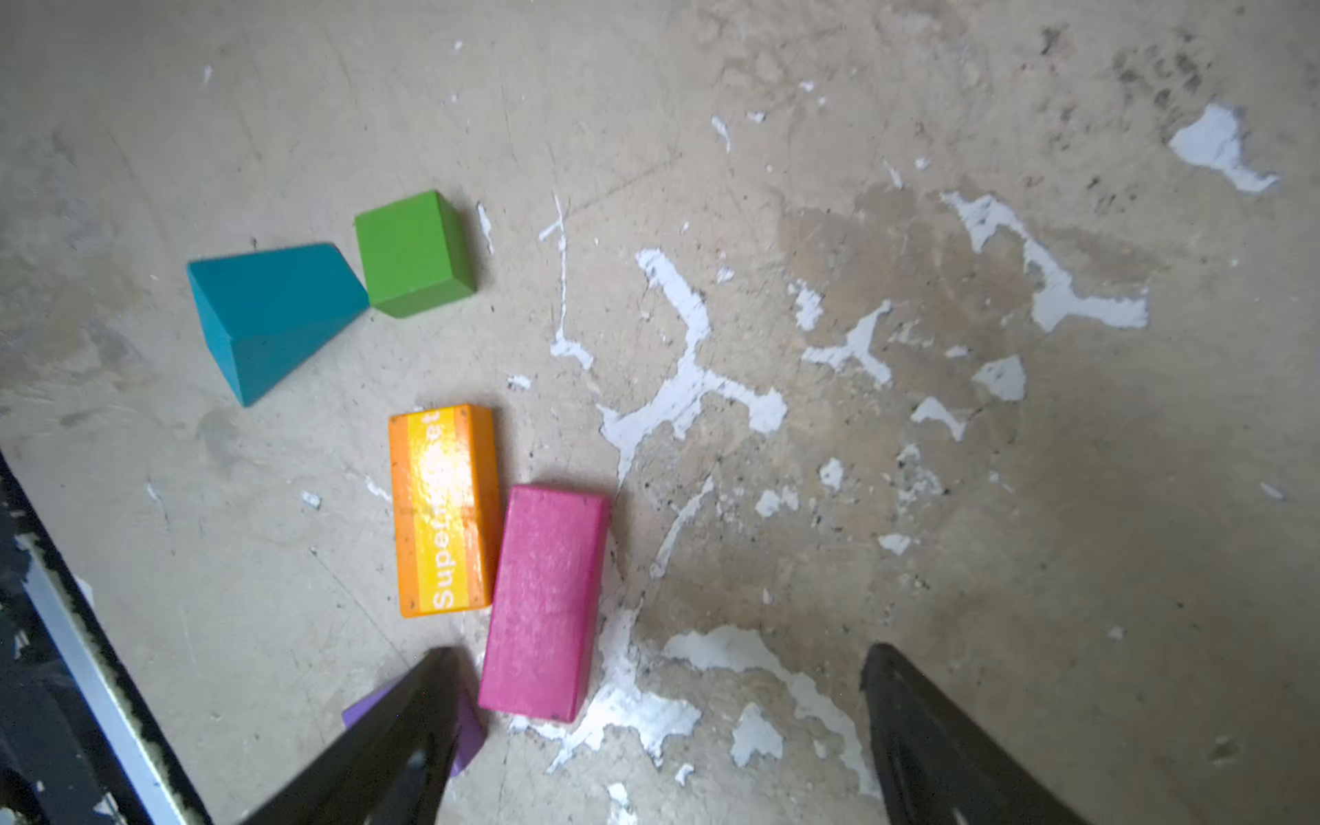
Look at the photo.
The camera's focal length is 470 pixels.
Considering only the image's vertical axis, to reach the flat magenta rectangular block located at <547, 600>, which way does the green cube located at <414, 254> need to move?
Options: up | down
down
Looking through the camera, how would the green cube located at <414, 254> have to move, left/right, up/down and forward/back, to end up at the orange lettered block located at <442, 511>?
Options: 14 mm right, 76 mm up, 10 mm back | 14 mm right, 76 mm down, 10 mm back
14 mm right, 76 mm down, 10 mm back
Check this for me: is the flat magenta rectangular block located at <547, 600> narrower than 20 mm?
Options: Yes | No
No
